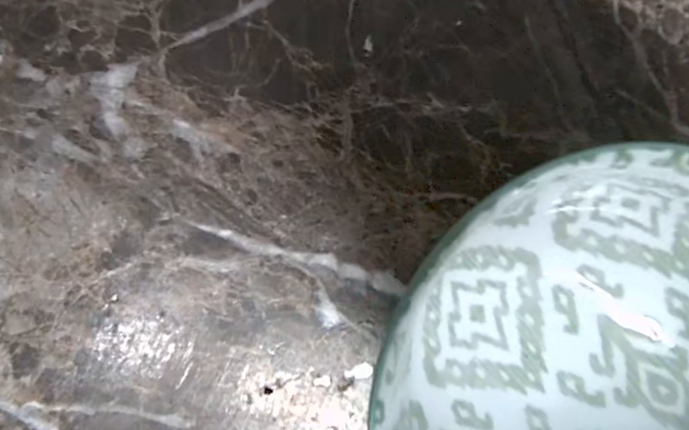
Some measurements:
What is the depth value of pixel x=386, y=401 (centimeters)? It's 14 cm away.
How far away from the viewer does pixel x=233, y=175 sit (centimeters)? Around 17 cm.
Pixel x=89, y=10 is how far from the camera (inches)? About 6 in from the camera.
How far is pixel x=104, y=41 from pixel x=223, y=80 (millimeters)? Best guess: 35 mm.
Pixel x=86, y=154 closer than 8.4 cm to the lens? No.
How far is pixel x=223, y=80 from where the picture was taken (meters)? Roughly 0.17 m.
